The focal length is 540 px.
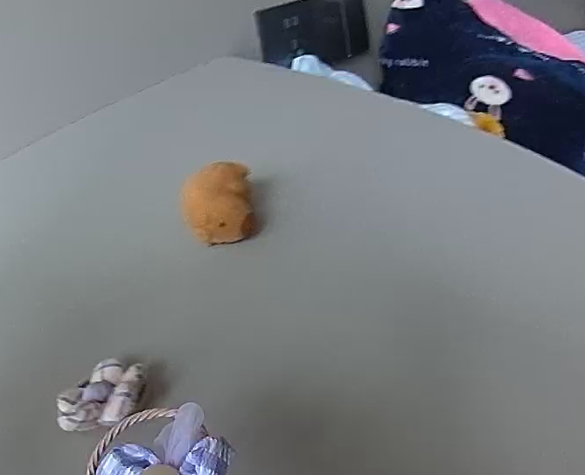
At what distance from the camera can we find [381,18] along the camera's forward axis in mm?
672

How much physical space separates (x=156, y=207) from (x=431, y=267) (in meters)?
0.160

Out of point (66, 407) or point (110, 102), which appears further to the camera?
point (110, 102)

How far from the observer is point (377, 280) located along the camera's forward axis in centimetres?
25.0

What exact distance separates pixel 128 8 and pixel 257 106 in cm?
15.4

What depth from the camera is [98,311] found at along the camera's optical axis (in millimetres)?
244

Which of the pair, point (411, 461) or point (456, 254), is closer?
point (411, 461)

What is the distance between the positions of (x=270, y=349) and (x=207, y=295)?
0.152ft

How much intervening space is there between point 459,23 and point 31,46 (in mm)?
447

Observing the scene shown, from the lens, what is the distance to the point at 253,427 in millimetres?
189

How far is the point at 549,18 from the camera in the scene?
3.631 feet

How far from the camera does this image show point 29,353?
224mm

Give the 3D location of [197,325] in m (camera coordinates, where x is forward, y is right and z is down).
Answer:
(0.232, -0.042, 0.039)

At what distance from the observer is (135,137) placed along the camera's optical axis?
39.7 cm

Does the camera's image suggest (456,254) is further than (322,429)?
Yes

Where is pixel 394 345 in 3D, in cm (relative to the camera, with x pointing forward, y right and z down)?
(21.8, 4.3, 4.3)

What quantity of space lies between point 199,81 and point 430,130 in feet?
0.716

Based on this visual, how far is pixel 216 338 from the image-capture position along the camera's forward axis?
0.742ft

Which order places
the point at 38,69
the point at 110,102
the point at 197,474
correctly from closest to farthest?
1. the point at 197,474
2. the point at 38,69
3. the point at 110,102

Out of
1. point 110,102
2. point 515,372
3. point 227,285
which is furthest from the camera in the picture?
point 110,102

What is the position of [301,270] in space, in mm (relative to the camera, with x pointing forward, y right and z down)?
(257, 4, 16)

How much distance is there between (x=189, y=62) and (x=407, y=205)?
0.305 meters

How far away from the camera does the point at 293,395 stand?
0.200 meters
